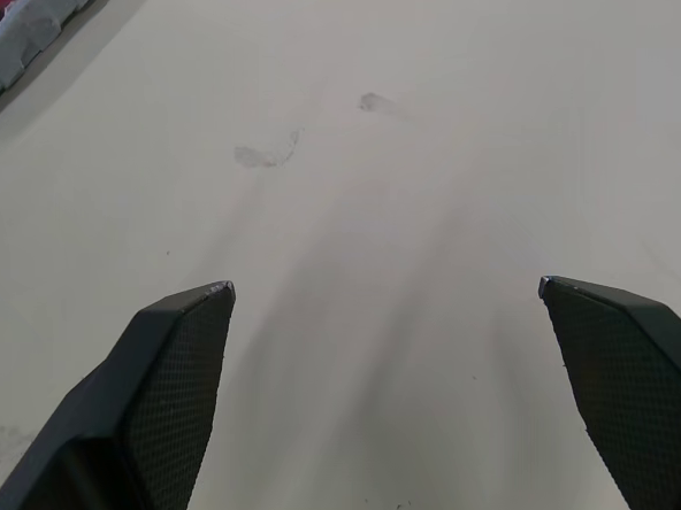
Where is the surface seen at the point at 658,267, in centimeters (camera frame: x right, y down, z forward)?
(9.6, 0.4, 13.5)

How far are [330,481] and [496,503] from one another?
0.140 ft

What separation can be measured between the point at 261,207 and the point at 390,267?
0.169 ft

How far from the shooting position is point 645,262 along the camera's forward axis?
5.34 inches

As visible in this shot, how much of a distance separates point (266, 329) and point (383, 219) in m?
0.053

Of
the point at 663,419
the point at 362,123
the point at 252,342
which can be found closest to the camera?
the point at 663,419

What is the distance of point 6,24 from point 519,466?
24.7cm

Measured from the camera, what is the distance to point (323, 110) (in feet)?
0.584

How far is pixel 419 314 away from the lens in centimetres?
14.0

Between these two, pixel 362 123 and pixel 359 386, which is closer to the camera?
pixel 359 386

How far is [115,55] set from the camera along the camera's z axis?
0.203m

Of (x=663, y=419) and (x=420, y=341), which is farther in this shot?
(x=420, y=341)

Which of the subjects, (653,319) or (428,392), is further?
(428,392)

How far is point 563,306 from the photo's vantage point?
0.305ft

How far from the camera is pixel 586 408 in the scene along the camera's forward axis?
3.34 inches

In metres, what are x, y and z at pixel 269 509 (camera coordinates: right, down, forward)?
(-0.019, 0.067, 0.119)

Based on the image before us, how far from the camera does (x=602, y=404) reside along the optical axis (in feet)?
0.260

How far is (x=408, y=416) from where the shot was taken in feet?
0.419

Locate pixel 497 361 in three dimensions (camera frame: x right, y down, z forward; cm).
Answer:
(4.5, 3.0, 12.8)

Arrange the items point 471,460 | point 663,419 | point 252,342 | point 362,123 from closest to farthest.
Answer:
1. point 663,419
2. point 471,460
3. point 252,342
4. point 362,123

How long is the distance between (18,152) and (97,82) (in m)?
0.044

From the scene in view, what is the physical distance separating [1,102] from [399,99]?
0.568 ft

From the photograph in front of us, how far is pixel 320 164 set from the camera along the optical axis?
0.550 ft
